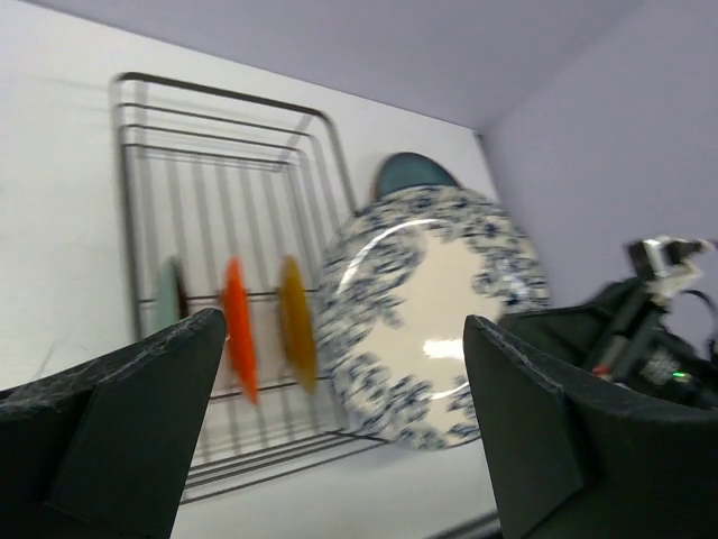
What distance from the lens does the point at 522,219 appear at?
90.4cm

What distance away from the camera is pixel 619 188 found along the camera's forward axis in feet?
2.453

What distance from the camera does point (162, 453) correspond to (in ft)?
0.348

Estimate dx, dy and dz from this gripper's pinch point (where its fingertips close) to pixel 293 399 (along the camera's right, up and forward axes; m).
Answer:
(-0.070, -0.128, 0.358)

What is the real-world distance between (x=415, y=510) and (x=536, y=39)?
0.767m

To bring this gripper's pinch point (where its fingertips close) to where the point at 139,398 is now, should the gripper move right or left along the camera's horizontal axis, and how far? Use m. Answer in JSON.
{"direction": "left", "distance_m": 0.042}

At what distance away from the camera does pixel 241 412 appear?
18.55 inches

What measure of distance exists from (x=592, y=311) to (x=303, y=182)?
0.424 meters

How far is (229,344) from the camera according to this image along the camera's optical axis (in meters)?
0.391

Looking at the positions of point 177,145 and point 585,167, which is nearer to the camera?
point 177,145

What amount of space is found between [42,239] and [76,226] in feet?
0.112

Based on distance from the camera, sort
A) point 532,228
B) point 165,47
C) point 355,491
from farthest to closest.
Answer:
point 532,228, point 165,47, point 355,491

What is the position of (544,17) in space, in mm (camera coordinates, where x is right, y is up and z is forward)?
(305, 420, 715)

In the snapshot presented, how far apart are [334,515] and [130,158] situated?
1.549ft

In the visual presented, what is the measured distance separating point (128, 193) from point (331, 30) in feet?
1.271

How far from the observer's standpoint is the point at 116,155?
0.509 metres

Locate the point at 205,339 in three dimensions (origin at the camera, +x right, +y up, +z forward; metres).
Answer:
(-0.047, -0.020, 0.135)

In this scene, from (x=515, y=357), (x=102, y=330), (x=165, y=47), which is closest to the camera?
(x=515, y=357)

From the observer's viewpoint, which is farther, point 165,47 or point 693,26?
point 693,26

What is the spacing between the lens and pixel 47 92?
0.496 m

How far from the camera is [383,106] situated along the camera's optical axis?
82.0 centimetres

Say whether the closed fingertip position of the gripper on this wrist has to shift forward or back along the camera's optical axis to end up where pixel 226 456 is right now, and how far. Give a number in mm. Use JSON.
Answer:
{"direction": "forward", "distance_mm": 299}

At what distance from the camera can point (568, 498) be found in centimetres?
7.4

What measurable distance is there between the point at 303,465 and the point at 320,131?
0.491m

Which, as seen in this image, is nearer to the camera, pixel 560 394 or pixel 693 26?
pixel 560 394

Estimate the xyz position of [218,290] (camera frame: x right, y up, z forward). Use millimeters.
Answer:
(-164, -19, 512)

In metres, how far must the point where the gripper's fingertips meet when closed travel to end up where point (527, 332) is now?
0.281
